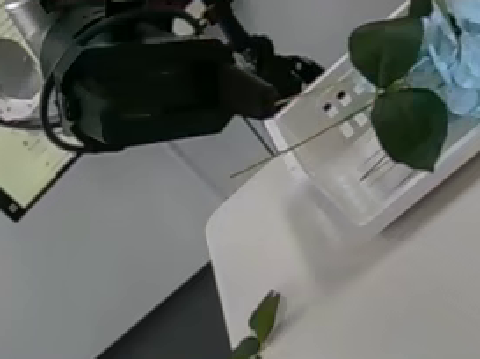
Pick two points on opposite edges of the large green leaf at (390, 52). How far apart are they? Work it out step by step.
Actual span ≈ 7.7 cm
Endpoints: (350, 52), (419, 52)
Span in pixels = 419 - 350 = 69 px
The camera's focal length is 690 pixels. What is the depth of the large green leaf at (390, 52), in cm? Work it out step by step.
Depth = focal length · actual span / span in pixels = 690 · 7.7 / 69 = 77.0 cm
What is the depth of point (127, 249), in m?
2.71
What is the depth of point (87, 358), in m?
2.90
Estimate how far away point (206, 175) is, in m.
2.65
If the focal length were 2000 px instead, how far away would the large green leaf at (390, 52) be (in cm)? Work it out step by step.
Depth = focal length · actual span / span in pixels = 2000 · 7.7 / 69 = 223.2 cm
